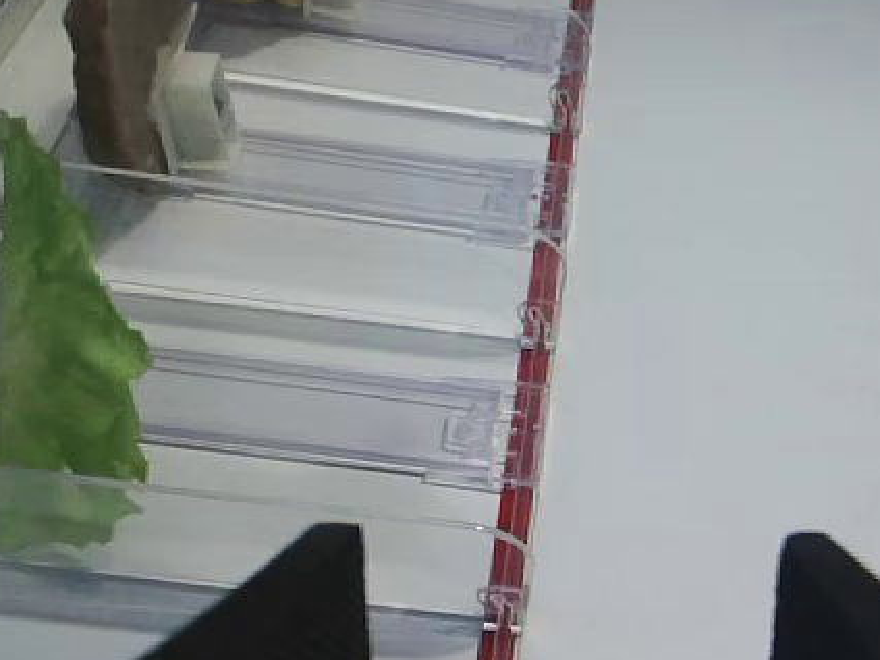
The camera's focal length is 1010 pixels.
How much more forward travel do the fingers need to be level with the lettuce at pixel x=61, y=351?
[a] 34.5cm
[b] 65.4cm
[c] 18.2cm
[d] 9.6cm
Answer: c
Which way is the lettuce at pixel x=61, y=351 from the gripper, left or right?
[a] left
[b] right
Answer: a
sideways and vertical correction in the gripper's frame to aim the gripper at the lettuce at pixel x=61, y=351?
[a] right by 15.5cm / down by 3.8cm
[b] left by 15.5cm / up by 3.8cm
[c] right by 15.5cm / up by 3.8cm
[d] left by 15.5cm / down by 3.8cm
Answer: d
